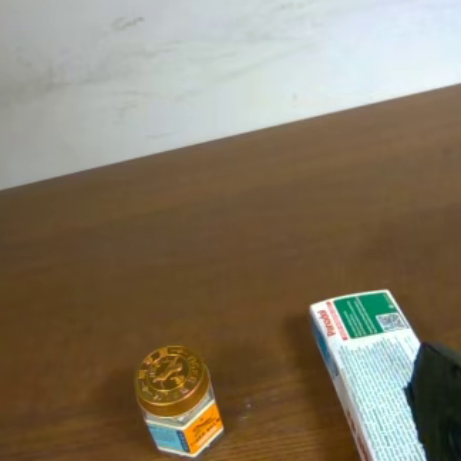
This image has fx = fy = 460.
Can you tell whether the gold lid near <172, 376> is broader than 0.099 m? no
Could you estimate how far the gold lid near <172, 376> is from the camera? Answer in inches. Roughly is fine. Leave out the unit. 9
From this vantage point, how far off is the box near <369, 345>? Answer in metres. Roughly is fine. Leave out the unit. 0.26
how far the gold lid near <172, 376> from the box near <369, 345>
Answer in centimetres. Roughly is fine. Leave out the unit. 11
